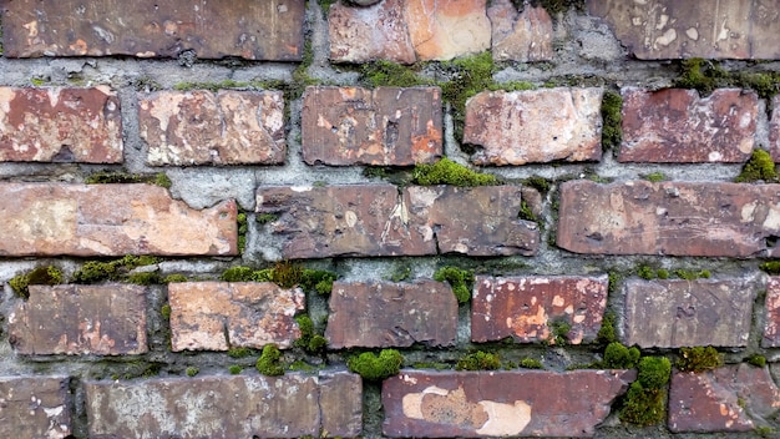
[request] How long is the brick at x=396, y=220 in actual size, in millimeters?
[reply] About 250 millimetres.
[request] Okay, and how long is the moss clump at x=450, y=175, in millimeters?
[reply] About 75 millimetres.
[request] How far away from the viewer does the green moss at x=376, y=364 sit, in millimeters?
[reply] About 603 millimetres.
